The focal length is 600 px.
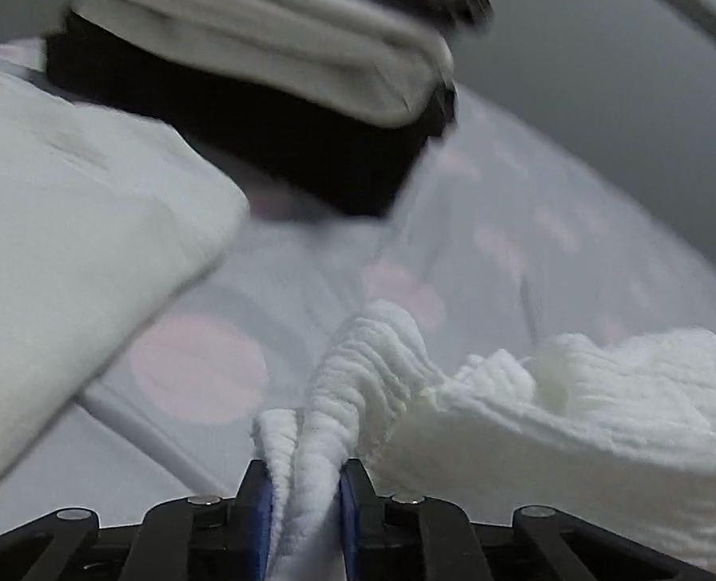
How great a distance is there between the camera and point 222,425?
0.866ft

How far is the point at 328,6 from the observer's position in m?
0.341

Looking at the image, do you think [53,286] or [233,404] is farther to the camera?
[233,404]

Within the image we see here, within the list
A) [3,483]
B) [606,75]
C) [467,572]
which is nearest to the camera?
[467,572]

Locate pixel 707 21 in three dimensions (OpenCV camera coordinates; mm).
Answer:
(1088, -843, 1475)

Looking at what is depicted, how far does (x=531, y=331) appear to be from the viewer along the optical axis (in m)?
0.466

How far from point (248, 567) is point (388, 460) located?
72mm

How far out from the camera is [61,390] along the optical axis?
21.1 cm

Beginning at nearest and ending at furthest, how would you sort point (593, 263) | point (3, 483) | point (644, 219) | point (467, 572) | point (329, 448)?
1. point (467, 572)
2. point (329, 448)
3. point (3, 483)
4. point (593, 263)
5. point (644, 219)

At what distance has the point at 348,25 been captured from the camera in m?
0.347

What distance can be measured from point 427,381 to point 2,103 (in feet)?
1.118

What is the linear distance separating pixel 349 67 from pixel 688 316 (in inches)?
24.23

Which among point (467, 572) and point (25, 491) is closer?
point (467, 572)

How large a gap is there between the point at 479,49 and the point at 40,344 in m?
1.759

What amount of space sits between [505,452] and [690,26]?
1.887 meters

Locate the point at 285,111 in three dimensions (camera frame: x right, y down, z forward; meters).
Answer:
(-0.050, -0.129, 0.413)

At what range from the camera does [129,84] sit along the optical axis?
0.420m

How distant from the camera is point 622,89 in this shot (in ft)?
5.376

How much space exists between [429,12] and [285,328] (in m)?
0.217

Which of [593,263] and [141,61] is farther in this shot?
[593,263]

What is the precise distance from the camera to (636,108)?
1.647 m

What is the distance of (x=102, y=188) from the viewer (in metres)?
0.308

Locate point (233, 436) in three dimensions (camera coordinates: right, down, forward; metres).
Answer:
(-0.056, 0.066, 0.263)
